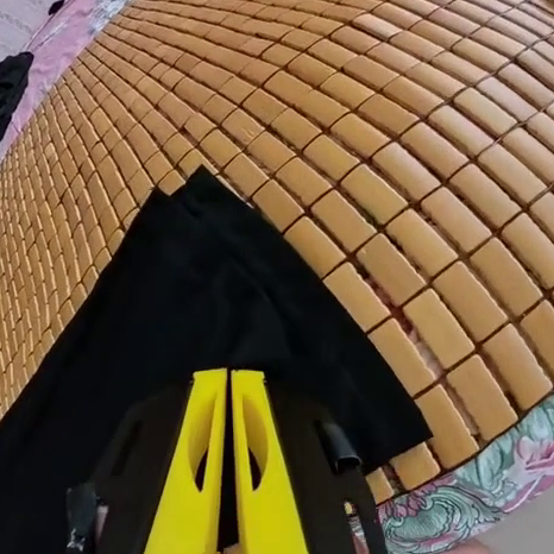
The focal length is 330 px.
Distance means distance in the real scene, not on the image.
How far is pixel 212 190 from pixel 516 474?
0.960 ft

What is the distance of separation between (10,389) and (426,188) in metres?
0.55

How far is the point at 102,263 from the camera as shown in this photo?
1.050 feet

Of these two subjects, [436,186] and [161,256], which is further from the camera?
[161,256]

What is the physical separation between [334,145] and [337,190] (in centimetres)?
3.9

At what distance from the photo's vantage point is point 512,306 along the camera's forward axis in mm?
166

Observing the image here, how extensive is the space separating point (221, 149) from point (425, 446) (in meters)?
0.28

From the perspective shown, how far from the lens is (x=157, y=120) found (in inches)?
14.02

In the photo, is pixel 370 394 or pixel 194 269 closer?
pixel 370 394

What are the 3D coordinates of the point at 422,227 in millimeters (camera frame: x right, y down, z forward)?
(89, -34, 201)

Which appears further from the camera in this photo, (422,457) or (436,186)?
(436,186)

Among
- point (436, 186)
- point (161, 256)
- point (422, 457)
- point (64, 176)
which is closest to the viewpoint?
point (422, 457)

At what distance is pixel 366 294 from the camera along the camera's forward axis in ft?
0.66

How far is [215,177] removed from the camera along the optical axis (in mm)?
282

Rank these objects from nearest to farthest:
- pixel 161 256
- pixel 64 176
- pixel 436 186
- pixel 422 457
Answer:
pixel 422 457 < pixel 436 186 < pixel 161 256 < pixel 64 176

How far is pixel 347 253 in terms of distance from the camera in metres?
0.21

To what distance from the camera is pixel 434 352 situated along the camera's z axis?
176 mm

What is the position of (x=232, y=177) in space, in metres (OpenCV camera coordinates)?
(-0.035, -0.083, 0.275)

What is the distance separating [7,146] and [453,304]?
998 mm

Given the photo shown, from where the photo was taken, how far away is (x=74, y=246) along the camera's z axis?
1.209ft

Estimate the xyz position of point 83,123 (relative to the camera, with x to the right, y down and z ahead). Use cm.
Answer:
(-28.5, -26.1, 45.5)

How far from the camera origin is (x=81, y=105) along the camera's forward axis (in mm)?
490

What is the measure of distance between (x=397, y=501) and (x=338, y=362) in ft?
0.30
